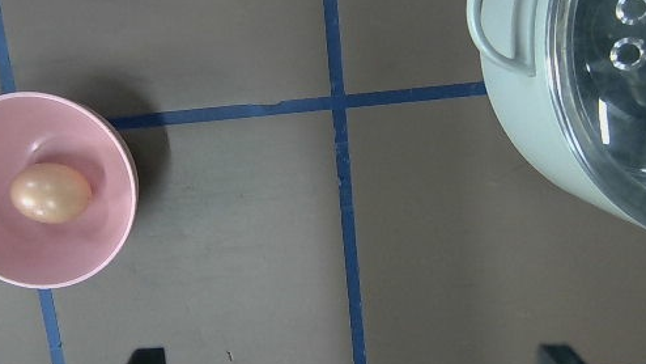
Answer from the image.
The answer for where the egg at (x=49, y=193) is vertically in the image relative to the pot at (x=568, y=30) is down.
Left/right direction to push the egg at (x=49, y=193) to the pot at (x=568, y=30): right.
